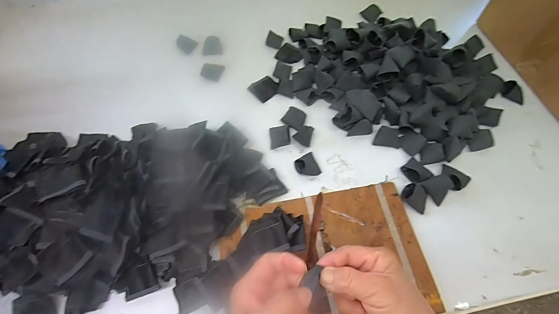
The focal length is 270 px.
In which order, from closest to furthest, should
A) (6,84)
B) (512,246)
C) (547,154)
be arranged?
1. (512,246)
2. (547,154)
3. (6,84)

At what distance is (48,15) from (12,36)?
0.097 meters

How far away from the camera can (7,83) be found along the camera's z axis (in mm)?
573

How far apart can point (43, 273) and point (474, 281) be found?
1.789ft

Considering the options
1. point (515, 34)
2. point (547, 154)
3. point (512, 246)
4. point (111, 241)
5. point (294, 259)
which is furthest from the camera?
point (515, 34)

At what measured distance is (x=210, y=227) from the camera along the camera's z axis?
1.192ft

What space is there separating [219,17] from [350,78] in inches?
14.24

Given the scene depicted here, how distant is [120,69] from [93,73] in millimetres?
57

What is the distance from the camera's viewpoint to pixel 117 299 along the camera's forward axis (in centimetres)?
35.7

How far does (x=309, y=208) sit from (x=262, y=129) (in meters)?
0.167

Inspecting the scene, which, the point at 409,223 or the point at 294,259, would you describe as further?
the point at 409,223

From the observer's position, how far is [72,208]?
0.359 metres

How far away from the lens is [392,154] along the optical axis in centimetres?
44.6

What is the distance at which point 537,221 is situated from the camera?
386mm

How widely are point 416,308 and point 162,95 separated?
1.750 ft

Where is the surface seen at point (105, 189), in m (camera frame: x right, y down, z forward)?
(-0.238, 0.045, 0.366)

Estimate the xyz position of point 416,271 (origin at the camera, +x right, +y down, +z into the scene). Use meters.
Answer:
(0.180, 0.151, 0.352)

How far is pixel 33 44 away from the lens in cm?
62.6

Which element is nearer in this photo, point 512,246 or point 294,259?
point 294,259

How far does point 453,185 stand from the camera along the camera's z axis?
1.285 feet

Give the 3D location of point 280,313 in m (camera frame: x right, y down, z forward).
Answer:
(0.000, 0.118, 0.202)

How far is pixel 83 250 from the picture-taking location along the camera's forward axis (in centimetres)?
33.7
